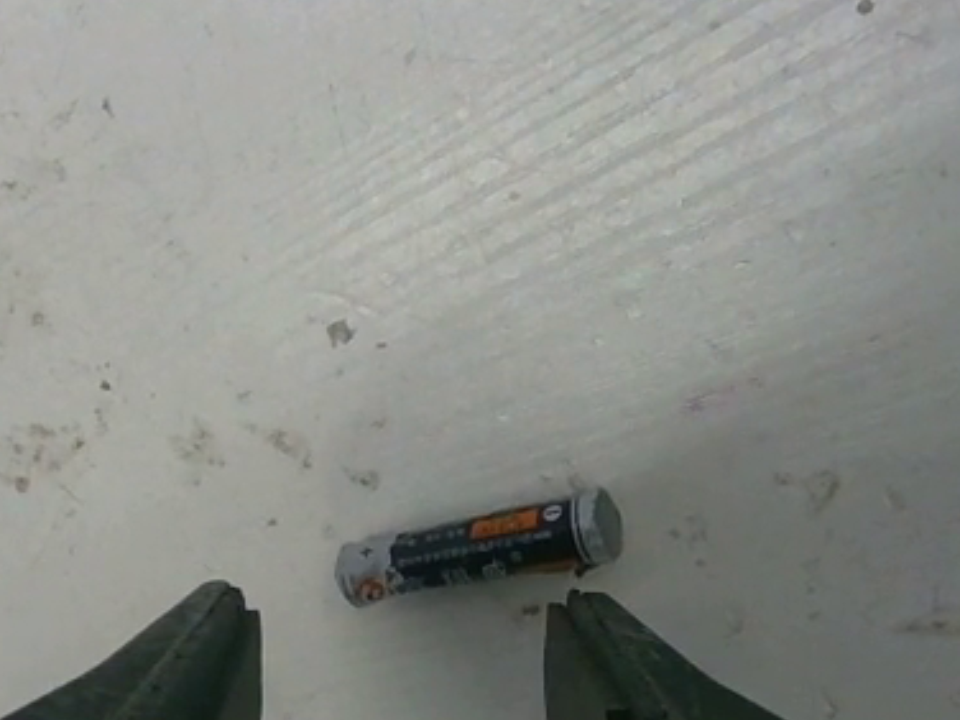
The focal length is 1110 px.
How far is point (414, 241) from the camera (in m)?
0.158
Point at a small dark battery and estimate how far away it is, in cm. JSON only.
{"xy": [547, 537], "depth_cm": 15.2}
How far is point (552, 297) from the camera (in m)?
0.153
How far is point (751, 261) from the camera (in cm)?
14.1
